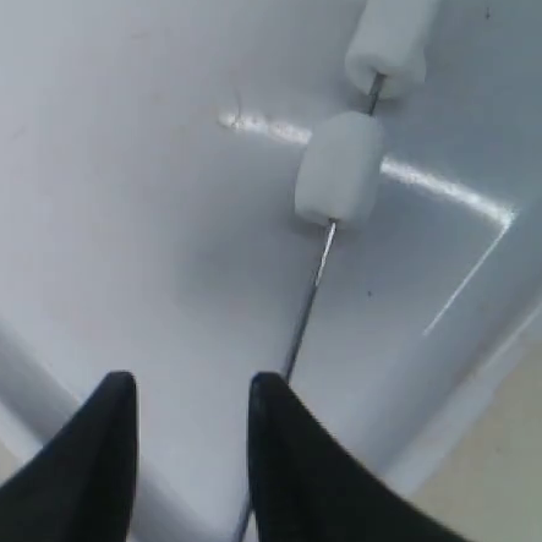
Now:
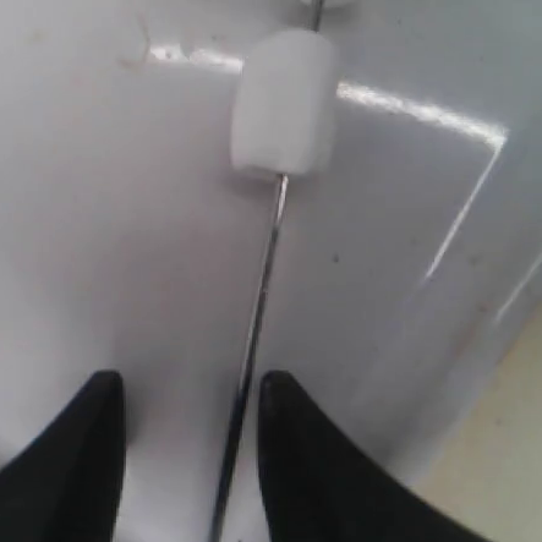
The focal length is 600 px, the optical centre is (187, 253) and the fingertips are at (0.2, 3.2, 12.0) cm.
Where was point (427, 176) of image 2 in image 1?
[447, 239]
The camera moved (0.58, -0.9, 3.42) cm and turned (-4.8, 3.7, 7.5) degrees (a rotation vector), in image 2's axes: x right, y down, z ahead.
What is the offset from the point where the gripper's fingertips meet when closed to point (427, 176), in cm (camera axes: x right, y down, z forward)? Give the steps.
In image 1: (447, 239)
Lens distortion: small
With the camera's turn undone = (447, 239) rotated by (4.8, -3.7, -7.5) degrees = (397, 159)
Shift in x = 397 - 427 = -30 px
Pixels from centre = 397 - 187 = 210 px
Depth = (focal length * move right - pixels from centre * move ahead) / shift = (600 * 0.58 - 210 * 3.42) / (-30) = (348 - 718.2) / (-30) = -370.2 / (-30) = 12.3 cm
Right of the camera = (x - centre x) * depth / focal length = (427 - 187) * 12.3 / 600 = 4.9 cm
Down from the camera = (y - centre y) * depth / focal length = (176 - 253) * 12.3 / 600 = -1.6 cm
From the fingertips = (right, down, depth) - fingertips = (4.9, -1.6, 12.3) - (0.2, 3.2, 12.0) = (4.7, -4.8, 0.3) cm
Is that point where the fingertips would close? no
